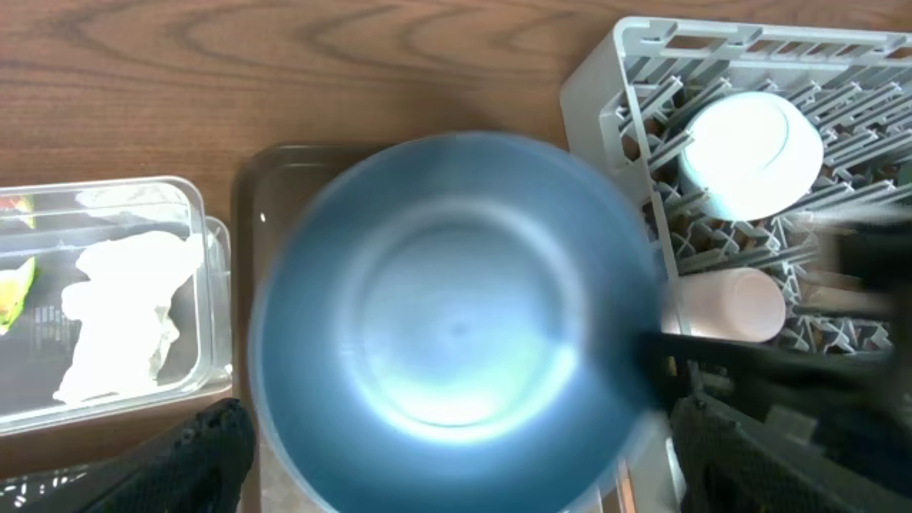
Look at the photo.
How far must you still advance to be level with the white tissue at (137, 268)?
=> 21.9cm
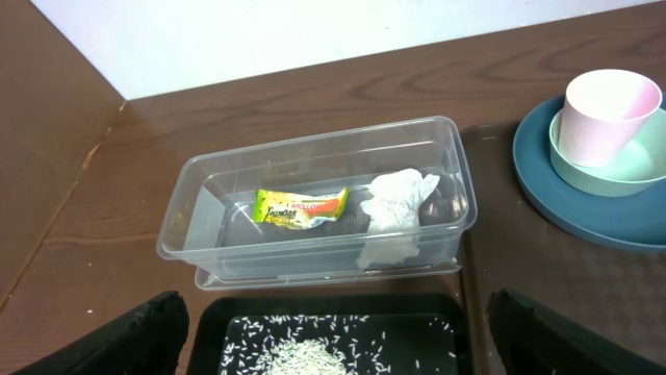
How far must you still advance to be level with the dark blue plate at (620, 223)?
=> 22.2cm
